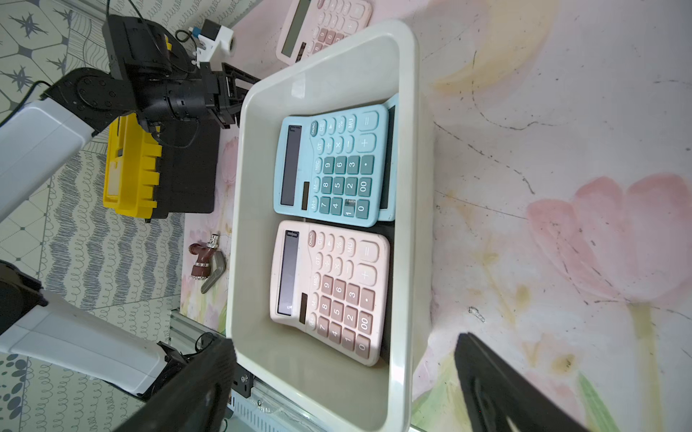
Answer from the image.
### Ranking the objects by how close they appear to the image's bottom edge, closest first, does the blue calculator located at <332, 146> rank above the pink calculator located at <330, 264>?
no

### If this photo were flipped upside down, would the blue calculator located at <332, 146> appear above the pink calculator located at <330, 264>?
no

